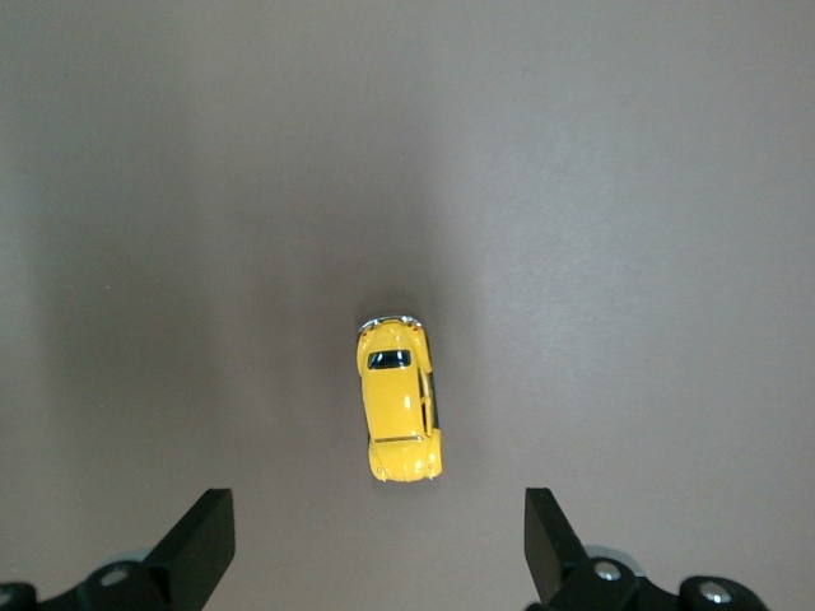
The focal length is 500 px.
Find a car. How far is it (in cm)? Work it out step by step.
Pixel: (395, 365)
Edges: (388, 316), (409, 481)
Size in pixels = sqrt((409 - 388)^2 + (481 - 316)^2) = 166 px
Actual size ≈ 10.4 cm
Distance = focal length * actual size / size in pixels = 500 * 10.4 / 166 = 31.3 cm
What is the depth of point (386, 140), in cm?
30.7
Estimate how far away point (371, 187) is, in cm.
31.2
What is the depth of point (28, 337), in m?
0.349
